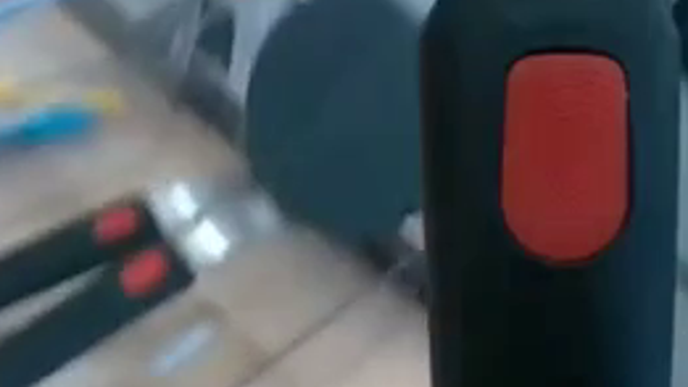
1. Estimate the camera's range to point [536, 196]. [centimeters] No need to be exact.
8 cm.
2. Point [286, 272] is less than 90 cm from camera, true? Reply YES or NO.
YES
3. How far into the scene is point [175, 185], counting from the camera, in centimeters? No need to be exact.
51 cm, roughly.
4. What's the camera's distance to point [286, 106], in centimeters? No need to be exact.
It's 43 cm away.
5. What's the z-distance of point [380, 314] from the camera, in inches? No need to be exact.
Maybe 18 in.
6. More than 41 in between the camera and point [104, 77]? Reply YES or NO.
NO
